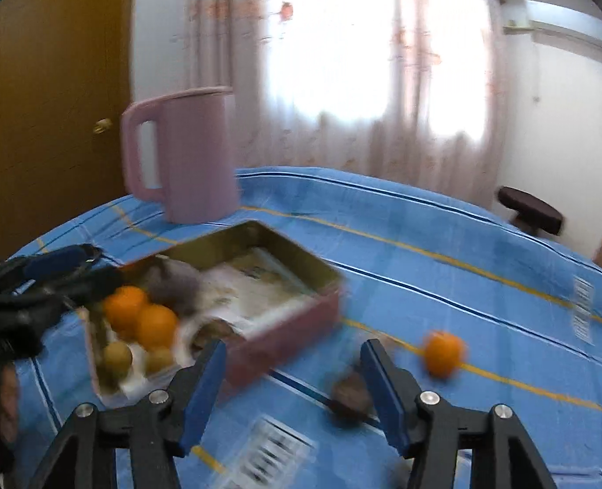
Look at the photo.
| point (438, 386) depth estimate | 16.4 centimeters |
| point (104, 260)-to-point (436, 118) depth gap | 107.5 centimeters |
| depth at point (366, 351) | 10.2 centimeters |
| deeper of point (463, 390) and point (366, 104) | Point (366, 104) |
